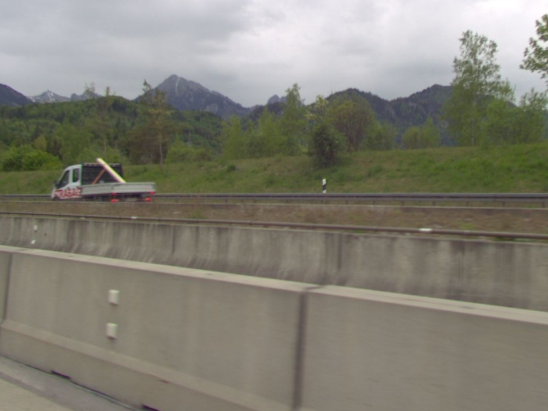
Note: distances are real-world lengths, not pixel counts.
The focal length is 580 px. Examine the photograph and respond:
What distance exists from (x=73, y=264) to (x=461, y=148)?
86.9 feet

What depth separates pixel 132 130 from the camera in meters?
55.5

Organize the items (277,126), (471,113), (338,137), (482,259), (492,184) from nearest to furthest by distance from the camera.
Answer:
(482,259) < (492,184) < (338,137) < (471,113) < (277,126)

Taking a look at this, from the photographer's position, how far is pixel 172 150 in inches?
2088

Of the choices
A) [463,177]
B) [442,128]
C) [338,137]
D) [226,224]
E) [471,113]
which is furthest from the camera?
[442,128]

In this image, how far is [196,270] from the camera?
934 cm

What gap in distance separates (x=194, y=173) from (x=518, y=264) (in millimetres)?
38635

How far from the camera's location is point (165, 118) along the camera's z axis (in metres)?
56.0

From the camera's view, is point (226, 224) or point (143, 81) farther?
point (143, 81)

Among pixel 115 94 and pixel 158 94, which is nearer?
pixel 115 94

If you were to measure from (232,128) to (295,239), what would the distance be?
131 ft

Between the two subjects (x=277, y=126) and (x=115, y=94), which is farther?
(x=115, y=94)

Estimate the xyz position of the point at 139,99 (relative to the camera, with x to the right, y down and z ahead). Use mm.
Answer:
(-12833, -9849, 55922)

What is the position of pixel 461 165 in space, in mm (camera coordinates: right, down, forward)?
(9774, -2042, 29502)

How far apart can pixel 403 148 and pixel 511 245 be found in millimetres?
35948

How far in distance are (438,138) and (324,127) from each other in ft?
30.7

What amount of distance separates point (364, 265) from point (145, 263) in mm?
4417

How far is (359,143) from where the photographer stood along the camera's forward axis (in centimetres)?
4041

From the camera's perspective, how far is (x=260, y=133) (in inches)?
1821

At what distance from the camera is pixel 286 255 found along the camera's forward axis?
8216 millimetres

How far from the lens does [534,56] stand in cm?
2734

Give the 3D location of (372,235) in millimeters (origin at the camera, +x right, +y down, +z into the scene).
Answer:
(1236, 364, 7219)

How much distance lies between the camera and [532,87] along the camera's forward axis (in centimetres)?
3297
